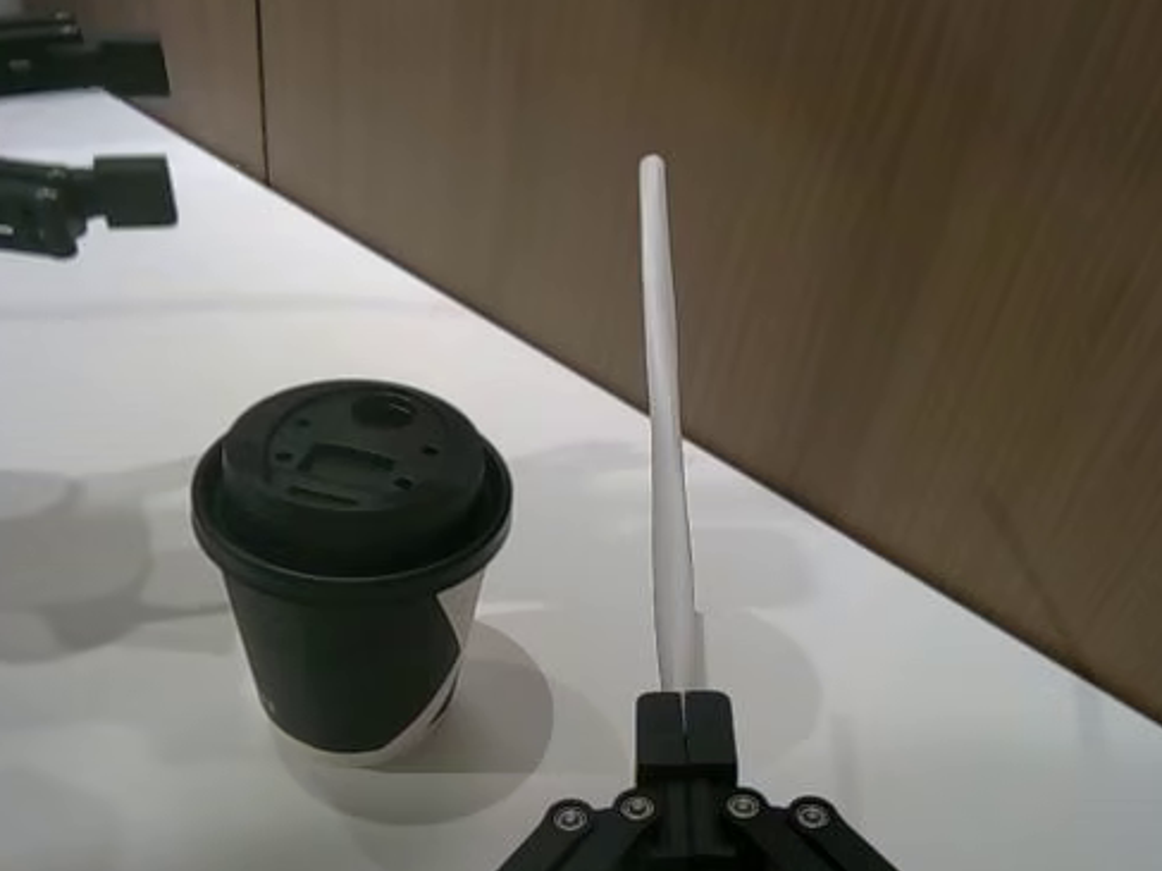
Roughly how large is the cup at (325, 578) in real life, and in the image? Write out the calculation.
Real span ≈ 11.1 cm
Endpoints: (276, 723), (391, 384)
Span in the image = √((391 - 276)² + (723 - 384)²) = 358 px
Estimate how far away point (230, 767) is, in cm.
29.9
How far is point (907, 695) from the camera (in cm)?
37.6
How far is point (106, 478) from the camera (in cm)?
39.5
